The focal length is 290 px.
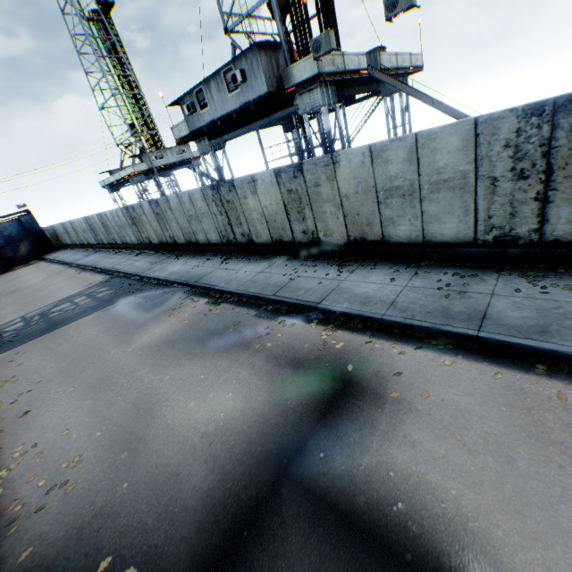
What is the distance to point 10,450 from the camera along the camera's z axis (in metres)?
6.36

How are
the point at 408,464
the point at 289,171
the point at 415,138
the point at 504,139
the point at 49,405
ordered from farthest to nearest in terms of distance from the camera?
the point at 289,171 > the point at 49,405 > the point at 415,138 > the point at 504,139 > the point at 408,464

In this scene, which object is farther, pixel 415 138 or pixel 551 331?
pixel 415 138

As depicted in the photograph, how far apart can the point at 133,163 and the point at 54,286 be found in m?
25.0

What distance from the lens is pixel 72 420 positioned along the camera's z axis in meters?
6.67

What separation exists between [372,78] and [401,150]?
1215 cm

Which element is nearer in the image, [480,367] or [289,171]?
[480,367]

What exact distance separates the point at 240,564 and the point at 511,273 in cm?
749

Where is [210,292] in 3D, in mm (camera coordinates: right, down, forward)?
(-2975, 264, 11266)

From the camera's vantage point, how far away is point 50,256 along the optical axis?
119ft

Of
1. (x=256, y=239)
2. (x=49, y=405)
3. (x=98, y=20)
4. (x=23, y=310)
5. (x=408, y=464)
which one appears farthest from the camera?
(x=98, y=20)

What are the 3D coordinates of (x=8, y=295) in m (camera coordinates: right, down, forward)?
(-21.74, 0.74, 22.41)

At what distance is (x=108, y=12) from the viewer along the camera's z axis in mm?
35688

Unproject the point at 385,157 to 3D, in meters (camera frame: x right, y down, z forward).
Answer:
(2.66, -3.42, 7.63)

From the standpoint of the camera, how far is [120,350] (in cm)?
908

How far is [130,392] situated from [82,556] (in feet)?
11.0

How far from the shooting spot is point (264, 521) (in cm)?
375

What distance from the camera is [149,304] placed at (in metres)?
12.0

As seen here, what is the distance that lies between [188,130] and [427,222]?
15.8 meters

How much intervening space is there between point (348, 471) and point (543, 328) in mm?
4214

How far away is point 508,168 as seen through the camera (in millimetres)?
6160

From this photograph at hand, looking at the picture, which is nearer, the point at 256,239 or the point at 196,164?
the point at 256,239

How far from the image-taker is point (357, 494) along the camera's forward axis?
373 cm
